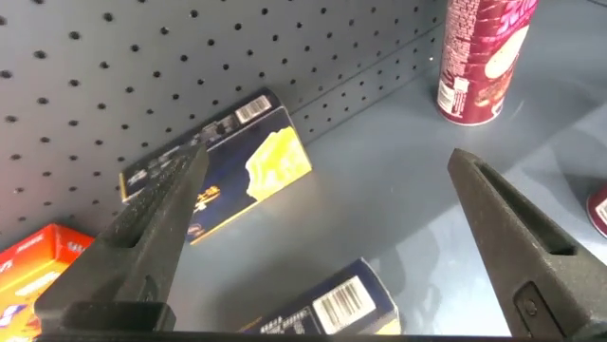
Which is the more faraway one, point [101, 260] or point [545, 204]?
Point [545, 204].
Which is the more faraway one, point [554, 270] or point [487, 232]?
Point [487, 232].
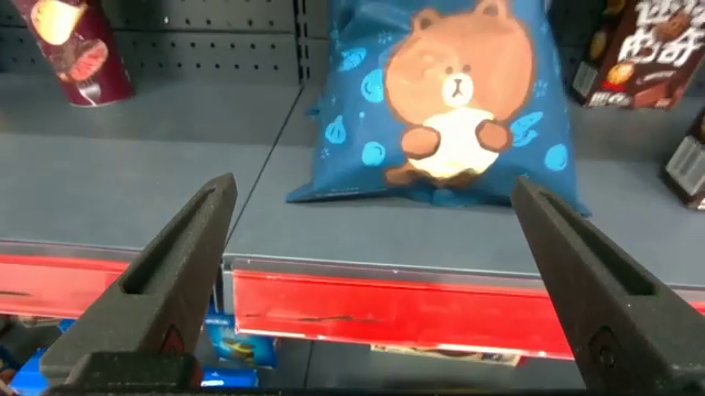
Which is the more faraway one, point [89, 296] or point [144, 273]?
Point [89, 296].
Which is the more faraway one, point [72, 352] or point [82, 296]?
Point [82, 296].
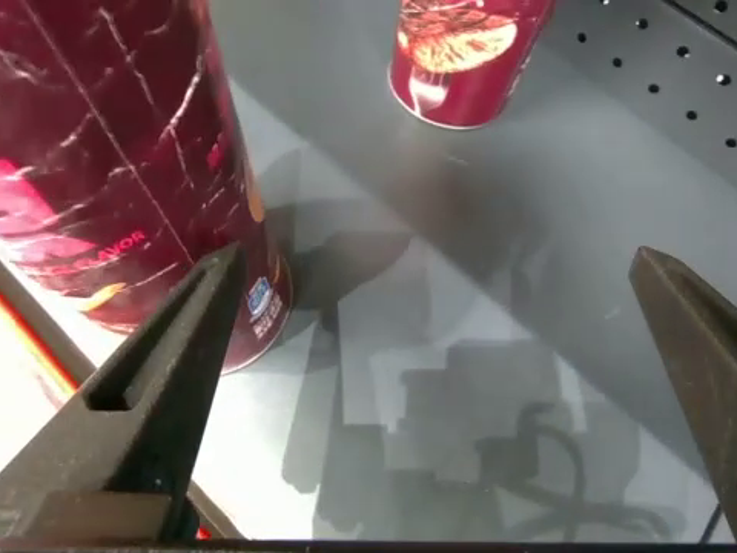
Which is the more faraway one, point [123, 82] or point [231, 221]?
Point [231, 221].
